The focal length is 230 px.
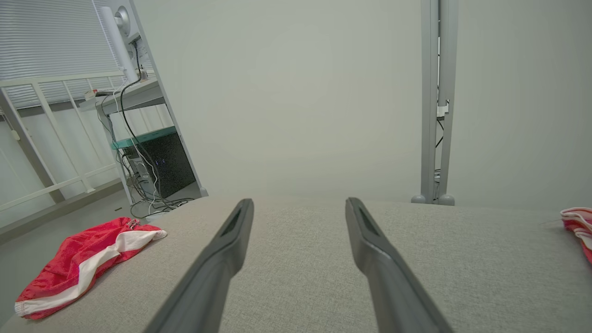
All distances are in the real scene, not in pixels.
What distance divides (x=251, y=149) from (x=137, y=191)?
1.11m

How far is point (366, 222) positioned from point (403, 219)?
0.30 metres

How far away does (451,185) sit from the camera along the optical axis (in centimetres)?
61.3

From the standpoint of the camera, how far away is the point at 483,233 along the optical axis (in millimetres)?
292

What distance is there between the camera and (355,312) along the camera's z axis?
0.718 ft

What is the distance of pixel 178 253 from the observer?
0.38m

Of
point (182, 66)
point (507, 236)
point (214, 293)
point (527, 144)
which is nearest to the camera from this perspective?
point (214, 293)

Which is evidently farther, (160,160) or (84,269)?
(160,160)

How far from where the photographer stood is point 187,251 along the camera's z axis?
37.7 centimetres

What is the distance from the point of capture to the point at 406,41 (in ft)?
1.71

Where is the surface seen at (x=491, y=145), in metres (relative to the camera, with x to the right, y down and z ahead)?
(0.467, -0.093, 0.530)

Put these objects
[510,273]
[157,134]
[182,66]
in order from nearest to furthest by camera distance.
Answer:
[510,273], [182,66], [157,134]

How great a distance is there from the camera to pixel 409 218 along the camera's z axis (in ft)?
1.16

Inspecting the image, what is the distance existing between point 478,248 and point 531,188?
43.7 cm

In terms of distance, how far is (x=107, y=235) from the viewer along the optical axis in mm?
396

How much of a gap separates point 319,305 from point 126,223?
0.45 meters

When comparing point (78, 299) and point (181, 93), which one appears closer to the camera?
point (78, 299)

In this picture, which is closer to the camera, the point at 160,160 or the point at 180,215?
the point at 180,215

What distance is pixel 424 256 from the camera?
0.27 m

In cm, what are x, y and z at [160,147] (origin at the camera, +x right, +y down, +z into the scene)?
(-92.4, -25.2, 153.0)

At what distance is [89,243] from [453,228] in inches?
23.73

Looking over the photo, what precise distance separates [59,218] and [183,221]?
1.85 m

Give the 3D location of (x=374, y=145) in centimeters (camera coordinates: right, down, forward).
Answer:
(22.4, -11.3, 65.1)
